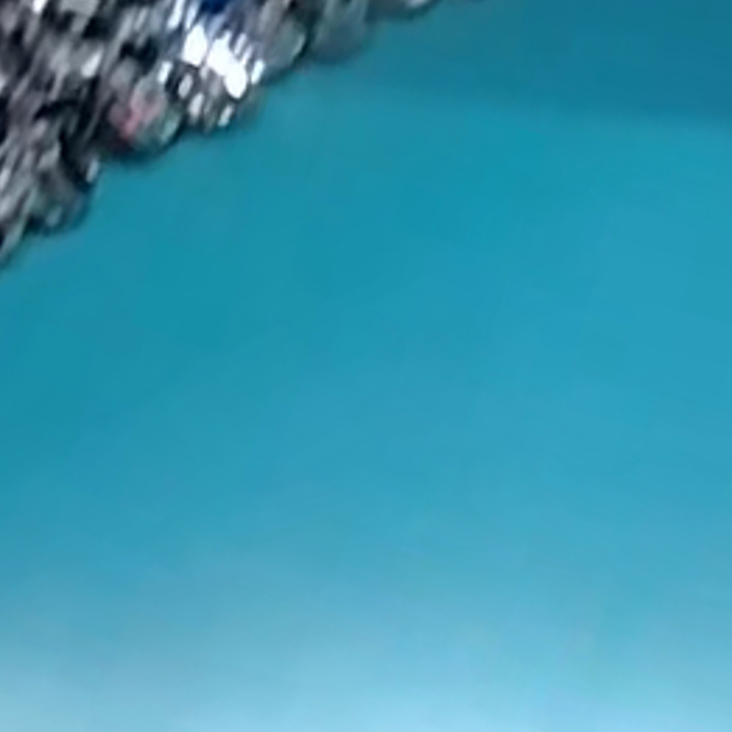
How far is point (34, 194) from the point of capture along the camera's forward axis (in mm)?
460

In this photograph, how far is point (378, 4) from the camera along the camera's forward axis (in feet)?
1.64

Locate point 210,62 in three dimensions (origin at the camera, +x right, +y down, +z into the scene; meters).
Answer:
(-0.043, -0.085, 0.477)

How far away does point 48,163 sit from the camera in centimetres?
45.9

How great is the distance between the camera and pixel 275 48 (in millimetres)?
484

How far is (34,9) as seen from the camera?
1.546 feet

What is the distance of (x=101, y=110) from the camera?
47.2 centimetres

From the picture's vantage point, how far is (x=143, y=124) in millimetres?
469

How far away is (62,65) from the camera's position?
18.42 inches

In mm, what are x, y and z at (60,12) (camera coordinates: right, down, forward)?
(-83, -97, 466)

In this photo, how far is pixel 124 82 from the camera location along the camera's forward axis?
47.2 cm
